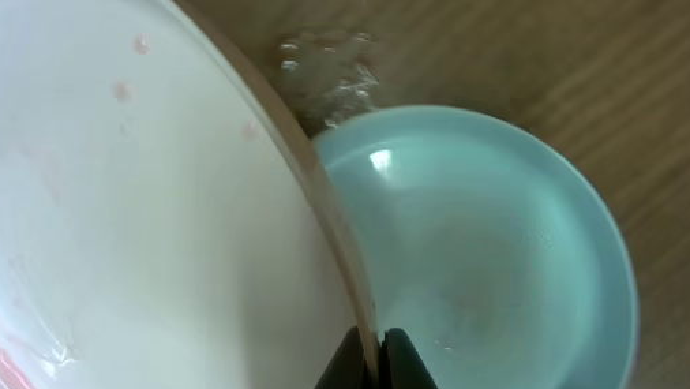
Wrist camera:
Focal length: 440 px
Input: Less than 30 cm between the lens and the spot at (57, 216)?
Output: Yes
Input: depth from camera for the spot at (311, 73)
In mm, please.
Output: 225 mm from the camera.
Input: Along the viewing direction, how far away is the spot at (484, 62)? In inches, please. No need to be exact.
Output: Its depth is about 8 in.
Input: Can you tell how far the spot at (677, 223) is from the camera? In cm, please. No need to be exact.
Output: Approximately 20 cm.
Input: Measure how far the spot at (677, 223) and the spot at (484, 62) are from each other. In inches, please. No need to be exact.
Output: My estimate is 5 in.
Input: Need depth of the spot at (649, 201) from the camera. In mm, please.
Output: 206 mm or so.
